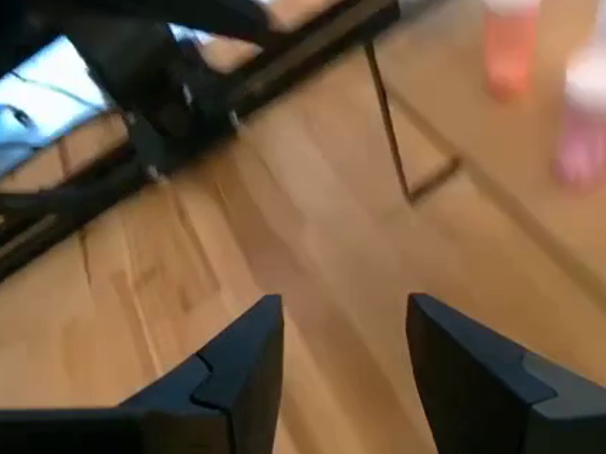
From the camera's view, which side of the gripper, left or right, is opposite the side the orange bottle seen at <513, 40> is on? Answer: Left.
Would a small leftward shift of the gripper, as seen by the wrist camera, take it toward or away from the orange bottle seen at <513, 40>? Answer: Away from.
